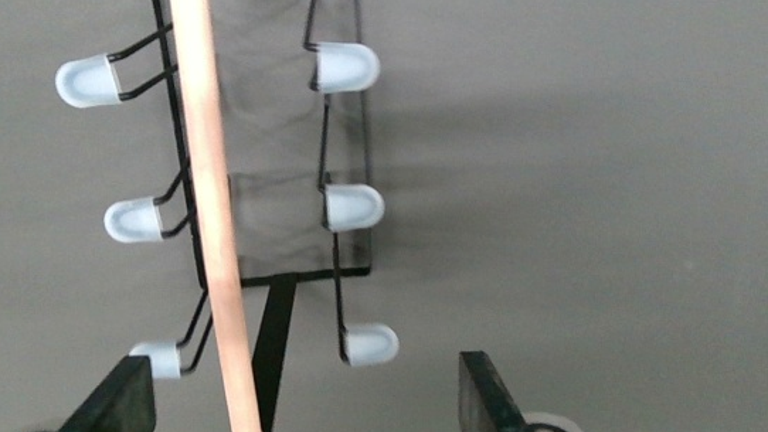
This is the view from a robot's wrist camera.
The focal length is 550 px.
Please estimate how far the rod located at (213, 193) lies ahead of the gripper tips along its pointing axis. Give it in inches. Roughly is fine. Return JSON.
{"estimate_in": 2}

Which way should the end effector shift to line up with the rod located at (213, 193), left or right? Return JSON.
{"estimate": "left"}

